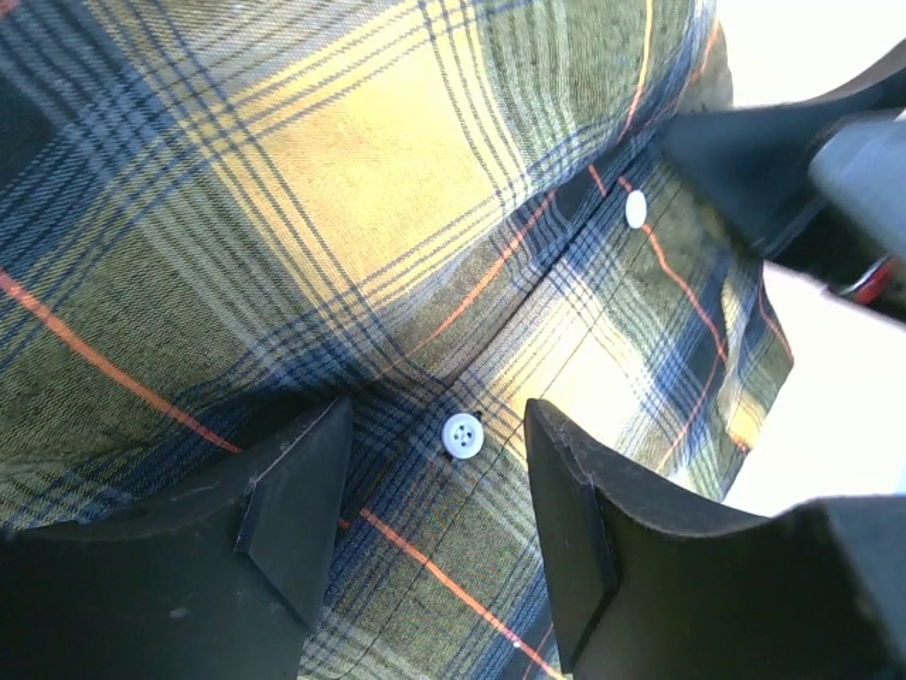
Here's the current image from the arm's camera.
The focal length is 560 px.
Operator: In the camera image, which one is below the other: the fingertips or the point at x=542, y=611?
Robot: In the camera image, the point at x=542, y=611 is below the fingertips.
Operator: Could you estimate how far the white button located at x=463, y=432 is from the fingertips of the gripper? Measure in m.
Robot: Looks like 0.023 metres.
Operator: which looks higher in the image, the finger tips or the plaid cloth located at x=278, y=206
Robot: In the image, the plaid cloth located at x=278, y=206 appears higher than the finger tips.
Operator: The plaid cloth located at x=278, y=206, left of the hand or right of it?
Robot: The answer is left.
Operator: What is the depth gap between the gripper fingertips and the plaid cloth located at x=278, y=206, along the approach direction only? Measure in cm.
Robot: Something like 1.5 centimetres.
